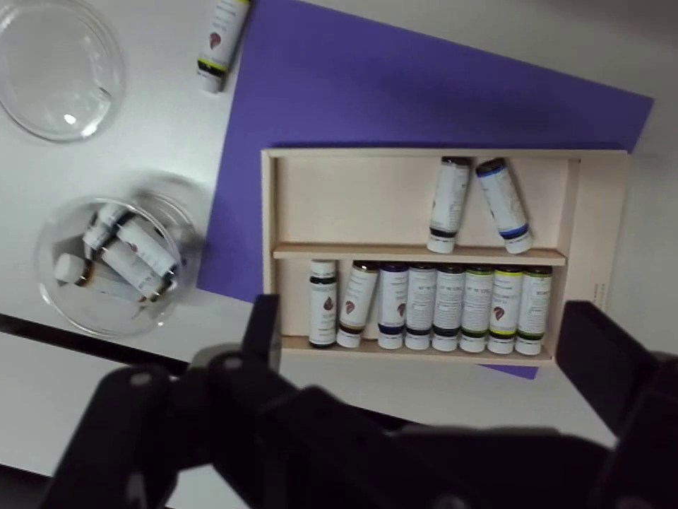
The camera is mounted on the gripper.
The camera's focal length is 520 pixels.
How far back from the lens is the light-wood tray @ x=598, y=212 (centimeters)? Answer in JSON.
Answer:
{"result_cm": 42.1}
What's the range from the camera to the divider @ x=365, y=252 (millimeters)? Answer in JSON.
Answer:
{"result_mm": 442}
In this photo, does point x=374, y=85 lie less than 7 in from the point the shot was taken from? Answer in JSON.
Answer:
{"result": false}
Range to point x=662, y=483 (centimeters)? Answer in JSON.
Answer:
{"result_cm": 7.5}
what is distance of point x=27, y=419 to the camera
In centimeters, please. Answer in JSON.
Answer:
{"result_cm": 52.0}
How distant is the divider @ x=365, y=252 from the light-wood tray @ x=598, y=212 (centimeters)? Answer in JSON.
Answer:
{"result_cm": 18.9}
